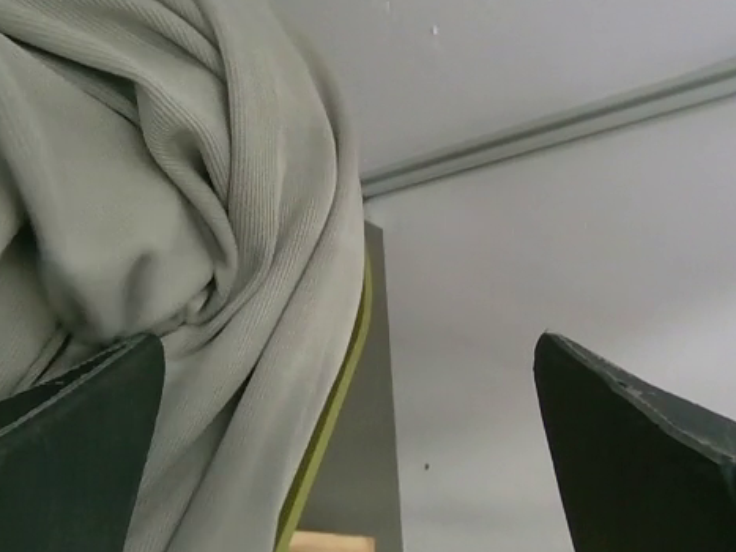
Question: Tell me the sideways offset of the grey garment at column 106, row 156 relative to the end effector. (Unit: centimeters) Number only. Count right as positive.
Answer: -5.0

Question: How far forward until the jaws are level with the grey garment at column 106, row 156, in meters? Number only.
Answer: 0.019

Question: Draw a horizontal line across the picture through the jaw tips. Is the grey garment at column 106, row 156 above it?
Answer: yes

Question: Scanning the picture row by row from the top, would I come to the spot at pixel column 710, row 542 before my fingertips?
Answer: no

